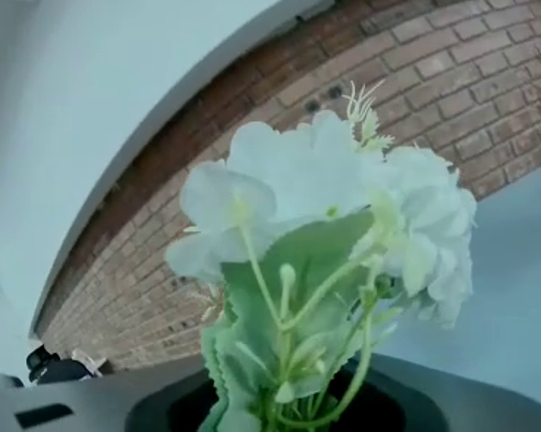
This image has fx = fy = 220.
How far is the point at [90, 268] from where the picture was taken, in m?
1.057 metres

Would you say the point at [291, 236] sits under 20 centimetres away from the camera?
Yes

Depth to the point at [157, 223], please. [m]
0.821 metres

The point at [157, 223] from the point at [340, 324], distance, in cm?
88.4 centimetres

